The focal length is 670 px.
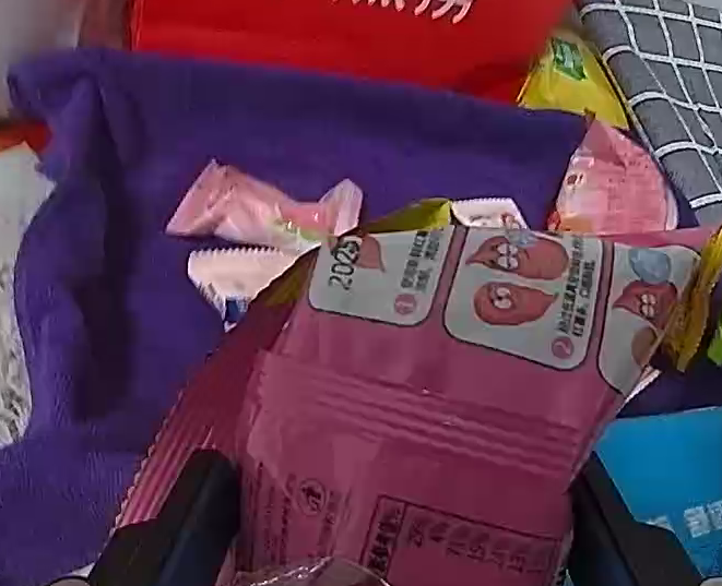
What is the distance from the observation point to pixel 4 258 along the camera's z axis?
0.230 m

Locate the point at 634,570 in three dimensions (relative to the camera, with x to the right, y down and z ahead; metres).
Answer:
(0.034, 0.035, 0.075)

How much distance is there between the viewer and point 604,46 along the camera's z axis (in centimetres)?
41.0

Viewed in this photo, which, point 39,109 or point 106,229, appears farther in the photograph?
point 39,109

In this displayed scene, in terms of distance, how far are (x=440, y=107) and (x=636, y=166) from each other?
11.4 cm

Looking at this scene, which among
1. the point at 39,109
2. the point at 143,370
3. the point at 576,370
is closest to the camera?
the point at 576,370

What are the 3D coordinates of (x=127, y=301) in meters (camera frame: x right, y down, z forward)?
(-0.085, 0.003, 0.233)

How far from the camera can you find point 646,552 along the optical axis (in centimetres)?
7.8

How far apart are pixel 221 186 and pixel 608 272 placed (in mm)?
193

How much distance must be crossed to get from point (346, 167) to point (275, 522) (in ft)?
0.814

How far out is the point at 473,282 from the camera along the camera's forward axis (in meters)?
0.097

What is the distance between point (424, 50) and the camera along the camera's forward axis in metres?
0.331

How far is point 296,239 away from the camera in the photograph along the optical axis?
0.816 feet

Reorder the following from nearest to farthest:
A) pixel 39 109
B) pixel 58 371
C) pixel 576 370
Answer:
pixel 576 370 < pixel 58 371 < pixel 39 109

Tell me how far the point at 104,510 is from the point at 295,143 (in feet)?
0.691

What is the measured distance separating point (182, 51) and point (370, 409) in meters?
0.254

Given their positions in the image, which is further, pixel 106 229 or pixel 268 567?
pixel 106 229

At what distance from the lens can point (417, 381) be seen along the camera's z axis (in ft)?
0.311

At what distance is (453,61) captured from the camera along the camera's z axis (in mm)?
341

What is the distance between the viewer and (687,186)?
375mm

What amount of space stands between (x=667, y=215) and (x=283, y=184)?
17.3cm

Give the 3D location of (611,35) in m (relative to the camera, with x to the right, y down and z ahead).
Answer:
(0.168, -0.175, 0.409)

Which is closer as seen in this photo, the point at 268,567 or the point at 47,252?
the point at 268,567
